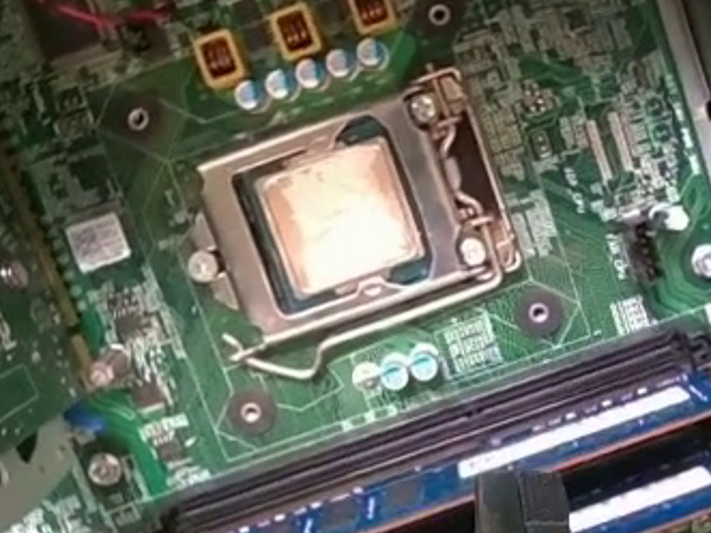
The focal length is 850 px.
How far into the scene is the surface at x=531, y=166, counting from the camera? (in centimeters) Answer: Maybe 20.1 cm.
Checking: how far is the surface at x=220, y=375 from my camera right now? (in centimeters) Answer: Maybe 21.2 cm.
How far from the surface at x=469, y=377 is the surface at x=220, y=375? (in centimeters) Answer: Straight line: 6.1 cm.
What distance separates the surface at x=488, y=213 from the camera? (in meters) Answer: Roughly 0.200 m from the viewpoint.
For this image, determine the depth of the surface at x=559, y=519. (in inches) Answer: Around 5.8 in.
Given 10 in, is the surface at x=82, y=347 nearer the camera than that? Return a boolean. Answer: True
